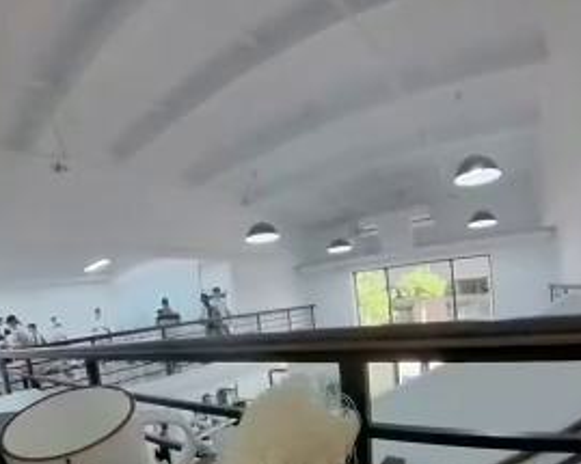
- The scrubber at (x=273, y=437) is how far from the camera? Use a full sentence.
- From the look of it, the scrubber at (x=273, y=437) is 0.09 m from the camera.
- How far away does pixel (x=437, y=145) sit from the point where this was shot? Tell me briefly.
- Pixel (x=437, y=145) sits 4.69 m from the camera.
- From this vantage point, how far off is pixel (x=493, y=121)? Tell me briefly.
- The distance between the lens and pixel (x=493, y=121) is 4.19 m.
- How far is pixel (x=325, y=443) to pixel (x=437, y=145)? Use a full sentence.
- Taking depth into account, pixel (x=325, y=443) and pixel (x=437, y=145) are 5.20 m apart.
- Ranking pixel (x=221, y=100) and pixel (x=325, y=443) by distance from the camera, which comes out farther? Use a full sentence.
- Comparing pixel (x=221, y=100) with pixel (x=325, y=443), the object at greater depth is pixel (x=221, y=100).
